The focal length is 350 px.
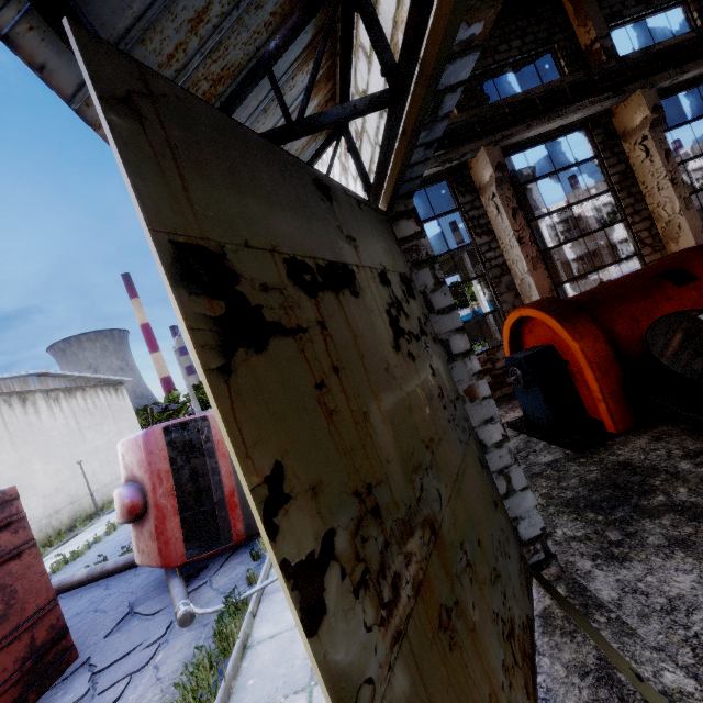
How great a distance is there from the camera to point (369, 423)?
1.73m

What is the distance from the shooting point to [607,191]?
10.3m

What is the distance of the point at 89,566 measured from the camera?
1044 cm

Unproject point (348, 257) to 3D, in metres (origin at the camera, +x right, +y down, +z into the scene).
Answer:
(-0.02, -0.60, 2.24)

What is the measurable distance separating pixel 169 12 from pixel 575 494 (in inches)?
224

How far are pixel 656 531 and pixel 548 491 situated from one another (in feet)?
4.34

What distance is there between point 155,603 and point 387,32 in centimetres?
913

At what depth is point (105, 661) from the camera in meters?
5.44

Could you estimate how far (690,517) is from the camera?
11.4ft

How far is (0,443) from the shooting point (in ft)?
55.3

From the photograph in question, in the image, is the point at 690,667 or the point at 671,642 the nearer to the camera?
the point at 690,667

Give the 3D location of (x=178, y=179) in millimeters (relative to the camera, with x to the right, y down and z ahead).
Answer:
(-585, -581, 1188)

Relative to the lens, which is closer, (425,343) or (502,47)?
(425,343)

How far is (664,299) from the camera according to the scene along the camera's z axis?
18.7ft

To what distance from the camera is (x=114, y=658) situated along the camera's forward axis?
5457 millimetres

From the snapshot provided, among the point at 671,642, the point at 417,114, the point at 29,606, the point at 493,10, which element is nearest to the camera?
the point at 493,10

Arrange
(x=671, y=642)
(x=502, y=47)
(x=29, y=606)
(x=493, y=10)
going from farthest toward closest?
(x=502, y=47), (x=29, y=606), (x=671, y=642), (x=493, y=10)

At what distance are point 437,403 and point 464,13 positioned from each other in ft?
7.43

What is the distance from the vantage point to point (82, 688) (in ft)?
16.3

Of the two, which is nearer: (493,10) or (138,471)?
(493,10)

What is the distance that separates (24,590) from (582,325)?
31.8 ft

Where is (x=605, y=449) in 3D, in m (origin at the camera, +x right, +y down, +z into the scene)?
(3.76, 1.45, 5.20)

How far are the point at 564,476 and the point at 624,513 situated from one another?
3.59ft
